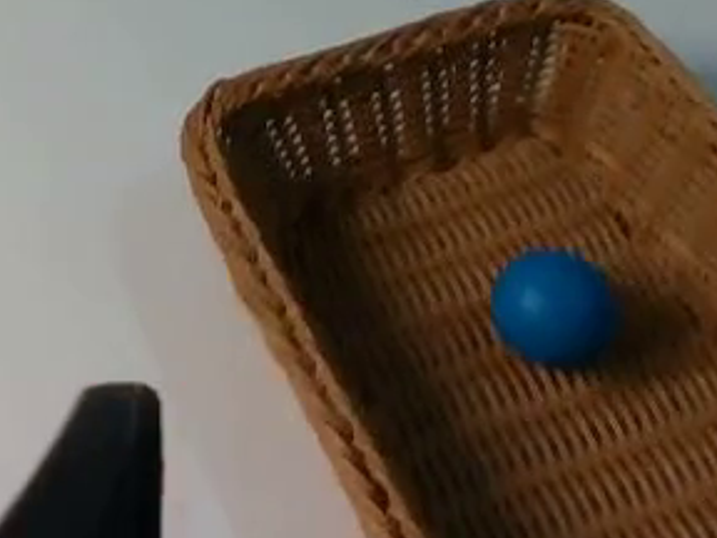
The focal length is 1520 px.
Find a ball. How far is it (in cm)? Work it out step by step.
Pixel: (551, 307)
Opposite edges: (491, 310), (623, 310)
Size in pixels = 623 - 491 = 132 px
Physical size ≈ 4.6 cm
Distance = focal length × physical size / size in pixels = 1520 × 4.6 / 132 = 53.0 cm
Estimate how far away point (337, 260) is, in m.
0.60
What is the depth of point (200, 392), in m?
0.57
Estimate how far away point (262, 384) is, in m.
0.57
